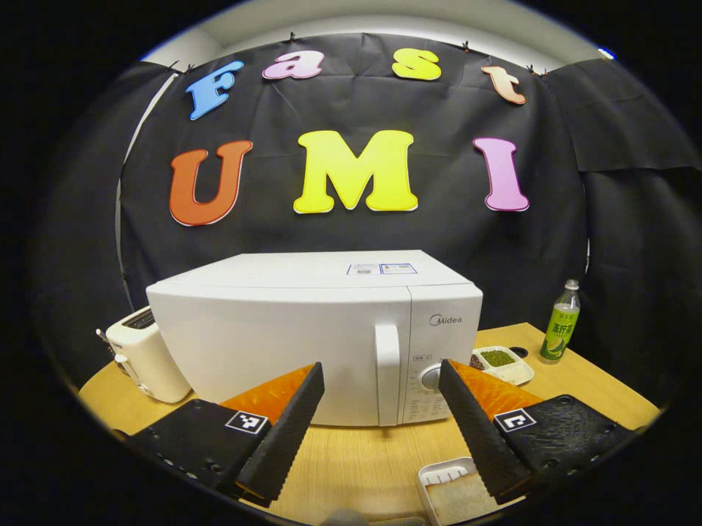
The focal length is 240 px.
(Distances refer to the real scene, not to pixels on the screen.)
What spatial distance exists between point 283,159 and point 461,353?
0.667m

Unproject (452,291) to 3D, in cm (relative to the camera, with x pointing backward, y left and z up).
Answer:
(-20.4, -9.5, -3.0)

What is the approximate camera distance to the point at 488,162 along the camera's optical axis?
1.858 ft

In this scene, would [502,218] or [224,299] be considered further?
[502,218]

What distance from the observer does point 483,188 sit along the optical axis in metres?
0.585

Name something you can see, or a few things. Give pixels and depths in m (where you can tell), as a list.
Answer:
- wooden worktop (366, 460)
- control knob (431, 376): 0.219 m
- white toaster (143, 354)
- white tray (431, 481)
- green bottle (560, 323): 0.293 m
- microwave oven (314, 335): 0.209 m

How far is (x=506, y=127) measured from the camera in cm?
53.5

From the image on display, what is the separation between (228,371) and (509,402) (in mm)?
280

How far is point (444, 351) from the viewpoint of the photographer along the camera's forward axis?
0.696 feet

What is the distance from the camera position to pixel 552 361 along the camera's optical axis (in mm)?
305

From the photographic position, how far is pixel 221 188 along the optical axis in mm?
581

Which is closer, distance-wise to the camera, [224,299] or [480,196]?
[224,299]

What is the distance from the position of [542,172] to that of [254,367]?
0.925 meters

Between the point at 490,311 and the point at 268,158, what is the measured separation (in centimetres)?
85.3

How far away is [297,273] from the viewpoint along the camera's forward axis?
291 mm

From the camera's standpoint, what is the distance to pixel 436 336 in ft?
0.683

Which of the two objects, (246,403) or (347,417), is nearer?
(246,403)

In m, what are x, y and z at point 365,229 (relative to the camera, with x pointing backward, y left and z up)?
(-0.632, -0.038, 0.103)
